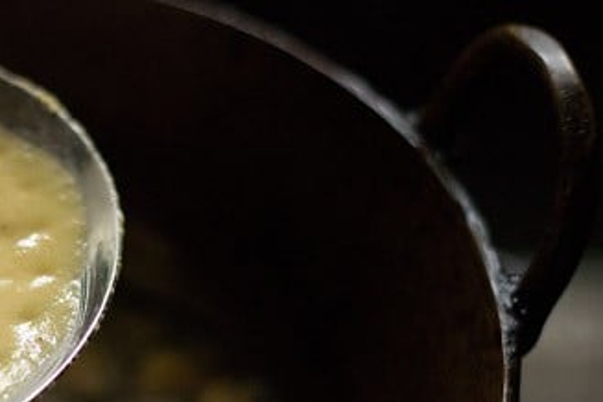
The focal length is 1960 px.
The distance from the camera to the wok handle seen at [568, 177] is 40.5 cm.
